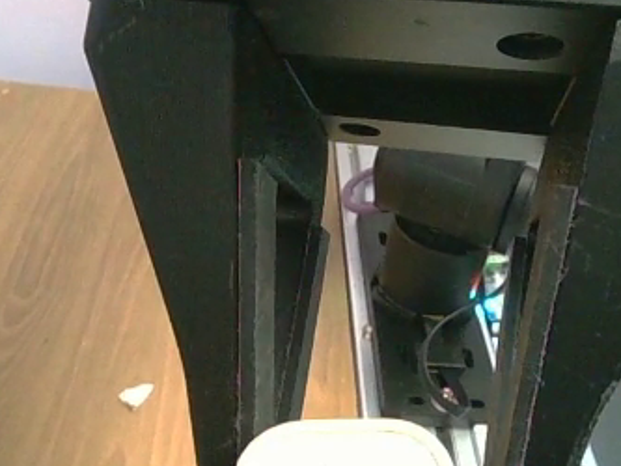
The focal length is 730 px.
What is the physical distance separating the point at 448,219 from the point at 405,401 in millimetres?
104

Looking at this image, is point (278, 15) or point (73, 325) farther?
point (73, 325)

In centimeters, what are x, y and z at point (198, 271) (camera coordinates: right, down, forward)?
(-1.4, 0.5, 9.5)

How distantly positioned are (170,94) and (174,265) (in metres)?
0.02

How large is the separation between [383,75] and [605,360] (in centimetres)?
6.4

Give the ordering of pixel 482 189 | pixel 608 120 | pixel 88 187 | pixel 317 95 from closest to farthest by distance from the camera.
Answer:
pixel 608 120 → pixel 317 95 → pixel 482 189 → pixel 88 187

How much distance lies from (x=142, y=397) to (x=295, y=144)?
301mm

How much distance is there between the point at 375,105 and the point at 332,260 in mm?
379

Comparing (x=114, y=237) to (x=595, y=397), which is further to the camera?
(x=114, y=237)

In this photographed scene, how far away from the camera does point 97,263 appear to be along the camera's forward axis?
0.47 metres

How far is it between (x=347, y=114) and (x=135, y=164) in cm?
5.0

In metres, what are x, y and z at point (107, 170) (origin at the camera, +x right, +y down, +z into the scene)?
(-0.151, -0.046, 0.555)

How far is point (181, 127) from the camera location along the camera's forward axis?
0.300 ft

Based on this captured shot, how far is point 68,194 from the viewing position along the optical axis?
0.53m

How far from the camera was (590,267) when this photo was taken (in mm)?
85

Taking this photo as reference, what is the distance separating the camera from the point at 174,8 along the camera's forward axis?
8.9 cm

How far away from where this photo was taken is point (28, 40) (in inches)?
26.06

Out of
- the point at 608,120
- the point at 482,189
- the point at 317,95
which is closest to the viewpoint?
the point at 608,120

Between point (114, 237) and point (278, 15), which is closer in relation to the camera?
point (278, 15)

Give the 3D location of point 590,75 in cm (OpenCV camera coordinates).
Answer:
(3.5, -2.0, 9.1)

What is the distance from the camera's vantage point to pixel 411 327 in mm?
446

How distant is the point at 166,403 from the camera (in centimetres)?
38.9

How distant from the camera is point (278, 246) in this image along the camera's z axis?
129mm
